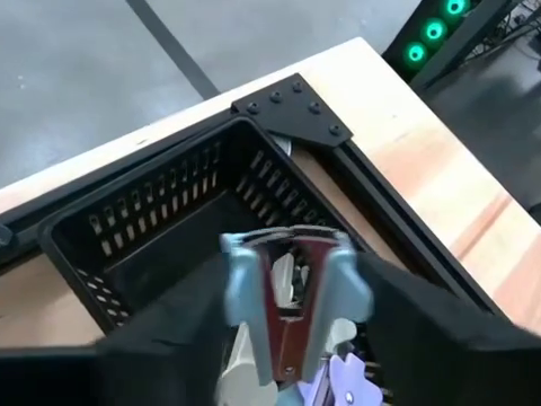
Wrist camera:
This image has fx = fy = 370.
more remote of the surface at <303, 144> and the surface at <178, 185> ... surface at <303, 144>
extra camera distance the surface at <469, 131> compared to the black basket at <157, 226> (millimetres) ... 1292
the surface at <478, 112> vs the surface at <349, 217> nearer ... surface at <349, 217>
